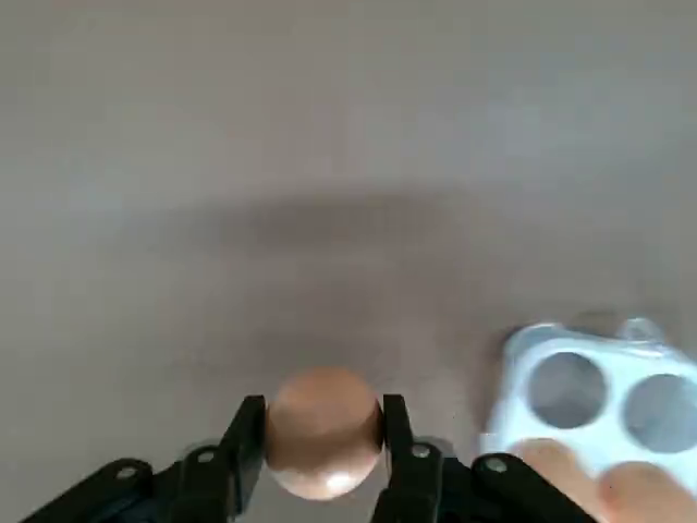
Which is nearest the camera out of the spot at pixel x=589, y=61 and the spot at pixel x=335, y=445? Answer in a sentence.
Between the spot at pixel x=589, y=61 and the spot at pixel x=335, y=445, the lens is nearest to the spot at pixel x=335, y=445.
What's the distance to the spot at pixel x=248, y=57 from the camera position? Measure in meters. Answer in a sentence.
Relative to the camera, the spot at pixel x=248, y=57 sits at a depth of 0.234 metres.
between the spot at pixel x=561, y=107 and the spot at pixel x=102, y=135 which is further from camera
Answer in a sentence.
Between the spot at pixel x=102, y=135 and the spot at pixel x=561, y=107, the one that lies farther from the camera is the spot at pixel x=102, y=135.
